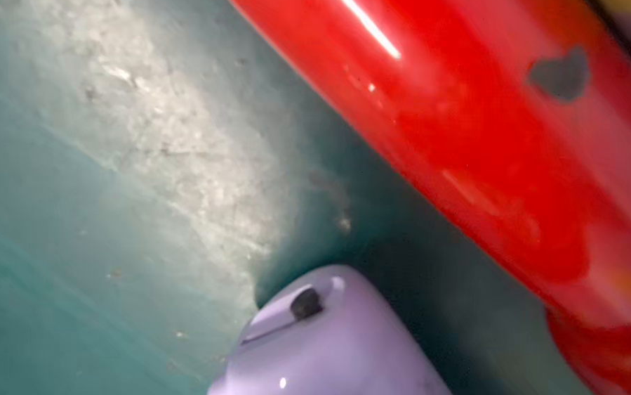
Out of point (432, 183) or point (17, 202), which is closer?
point (432, 183)

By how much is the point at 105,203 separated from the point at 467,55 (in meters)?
0.088

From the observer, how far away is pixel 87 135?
0.351ft

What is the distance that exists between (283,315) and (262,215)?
0.082 ft

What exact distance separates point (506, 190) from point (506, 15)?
2.3 cm

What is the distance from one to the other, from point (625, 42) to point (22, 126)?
12.0 cm

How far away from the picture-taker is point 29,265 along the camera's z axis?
120 millimetres

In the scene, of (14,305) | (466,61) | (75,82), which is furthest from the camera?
(14,305)

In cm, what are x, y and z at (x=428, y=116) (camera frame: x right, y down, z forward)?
(1.6, -1.1, 6.6)

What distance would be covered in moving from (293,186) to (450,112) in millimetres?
50

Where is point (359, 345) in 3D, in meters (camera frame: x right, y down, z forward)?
(0.008, 0.025, 0.087)

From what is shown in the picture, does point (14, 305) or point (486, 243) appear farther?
point (14, 305)

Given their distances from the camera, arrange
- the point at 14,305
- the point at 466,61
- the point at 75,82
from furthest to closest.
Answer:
1. the point at 14,305
2. the point at 75,82
3. the point at 466,61

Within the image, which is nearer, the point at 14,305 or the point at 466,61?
the point at 466,61

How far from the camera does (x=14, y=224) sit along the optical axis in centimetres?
11.6

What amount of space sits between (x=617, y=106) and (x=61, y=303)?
12.7 cm

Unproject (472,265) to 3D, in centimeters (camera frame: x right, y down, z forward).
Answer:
(3.8, 1.5, 11.1)

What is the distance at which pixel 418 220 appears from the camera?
4.26 inches

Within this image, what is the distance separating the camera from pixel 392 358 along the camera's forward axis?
90mm

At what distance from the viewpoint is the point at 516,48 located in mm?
61

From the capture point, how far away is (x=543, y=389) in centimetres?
12.3

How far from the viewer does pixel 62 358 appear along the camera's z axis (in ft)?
0.426

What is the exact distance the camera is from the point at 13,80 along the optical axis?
10.4cm
